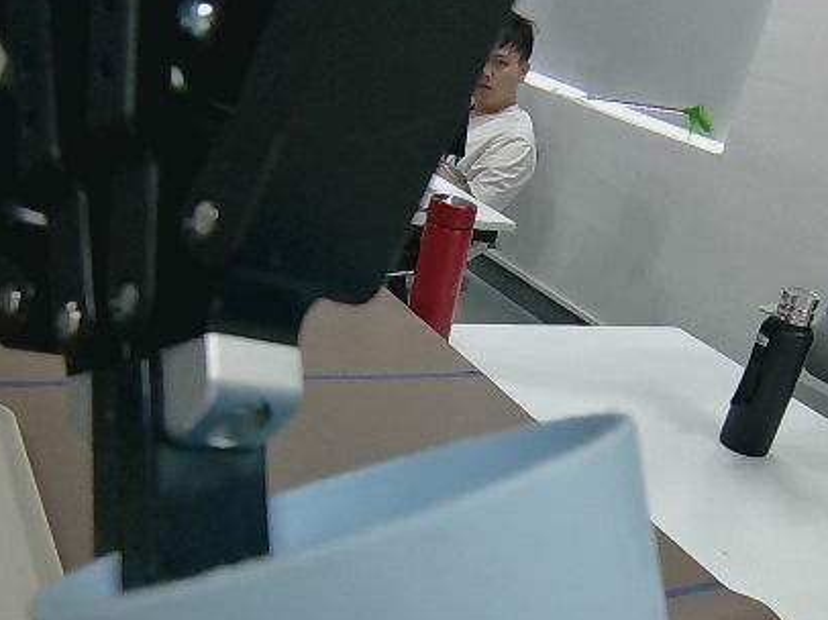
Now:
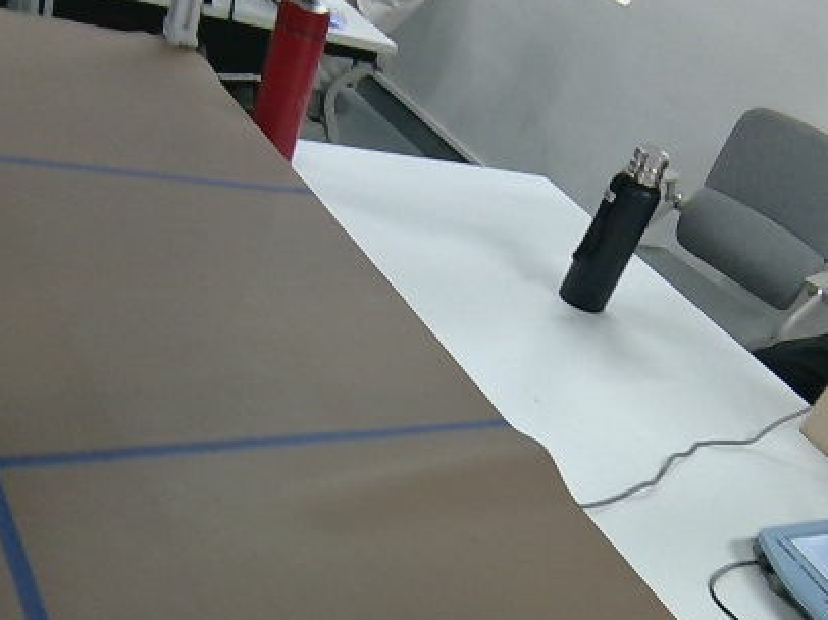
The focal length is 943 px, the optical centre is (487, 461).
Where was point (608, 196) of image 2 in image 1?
[761, 341]
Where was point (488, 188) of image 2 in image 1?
[632, 346]
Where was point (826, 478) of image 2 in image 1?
out of view
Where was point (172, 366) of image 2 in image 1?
hidden
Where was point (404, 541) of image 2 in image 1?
out of view
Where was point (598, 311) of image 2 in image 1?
[763, 454]
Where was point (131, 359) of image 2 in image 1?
hidden
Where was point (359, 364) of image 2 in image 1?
hidden
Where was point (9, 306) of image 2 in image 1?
hidden
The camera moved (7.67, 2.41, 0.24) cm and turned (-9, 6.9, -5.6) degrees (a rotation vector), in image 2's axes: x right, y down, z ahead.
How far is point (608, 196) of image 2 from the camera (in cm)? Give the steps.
In image 1: (761, 341)
Lens distortion: small
With the camera's turn undone = (761, 341) rotated by (9, -6.9, 5.6) degrees = (665, 214)
Shift in x = 665 - 608 = 57 px
Pixels from centre = 665 - 487 = 178 px
Depth = (focal length × move right - pixels from centre × move ahead) / shift = (943 × 7.67 - 178 × 0.24) / 57 = (7232.81 - 42.72) / 57 = 7190.09 / 57 = 126.1 cm
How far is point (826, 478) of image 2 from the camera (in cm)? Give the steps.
In image 1: out of view, so can't triangulate
Estimated depth ≈ 118.4 cm
